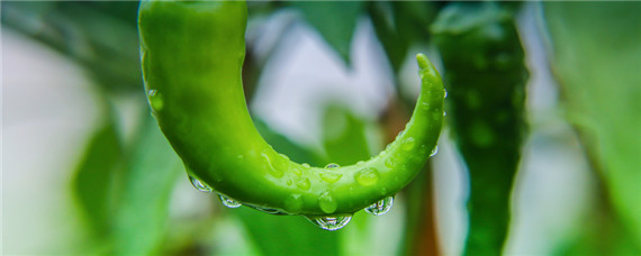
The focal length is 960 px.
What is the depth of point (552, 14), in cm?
28.8
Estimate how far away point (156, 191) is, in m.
0.287
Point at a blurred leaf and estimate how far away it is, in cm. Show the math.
Pixel: (99, 177)
Edges: (96, 234), (106, 124)
Size in pixels = √((106 - 96)² + (234 - 124)²) = 110 px
Real size ≈ 4.5 cm
Distance = focal length · real size / size in pixels = 960 · 4.5 / 110 = 39.3 cm
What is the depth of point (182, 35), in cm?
20.6
